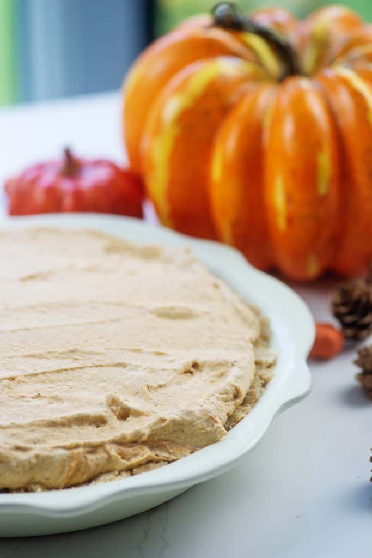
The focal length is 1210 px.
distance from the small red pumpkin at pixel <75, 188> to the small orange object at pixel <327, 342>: 21.6 cm
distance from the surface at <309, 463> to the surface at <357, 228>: 18.7 cm
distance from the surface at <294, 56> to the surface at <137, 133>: 12.8 cm
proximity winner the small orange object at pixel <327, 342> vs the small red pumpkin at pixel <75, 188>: the small orange object
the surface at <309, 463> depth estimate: 60.3 cm
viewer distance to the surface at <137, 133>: 83.7 cm
